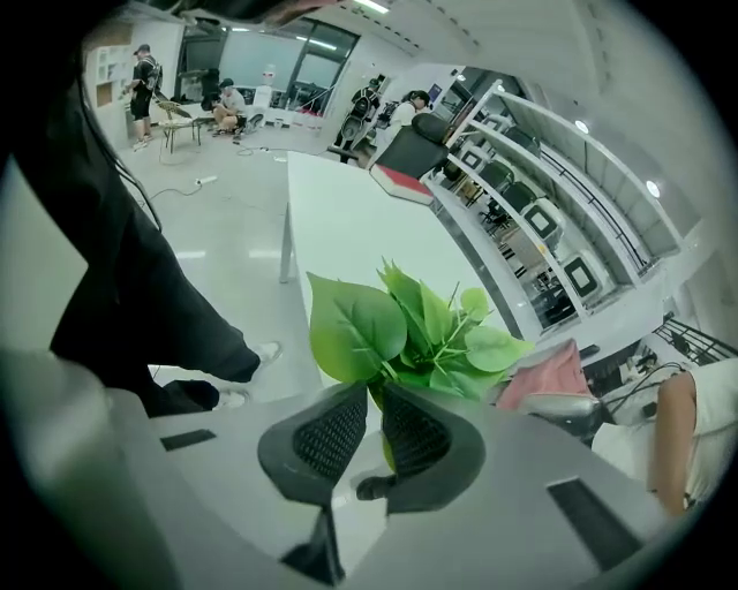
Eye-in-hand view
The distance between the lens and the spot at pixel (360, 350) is 114 millimeters.
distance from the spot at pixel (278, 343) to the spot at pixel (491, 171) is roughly 2200 millimeters
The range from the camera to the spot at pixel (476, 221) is 1787 millimeters.
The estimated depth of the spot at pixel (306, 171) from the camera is 456 millimeters.
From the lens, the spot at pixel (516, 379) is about 1110 millimeters away.
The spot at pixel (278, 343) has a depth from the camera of 860 millimeters.
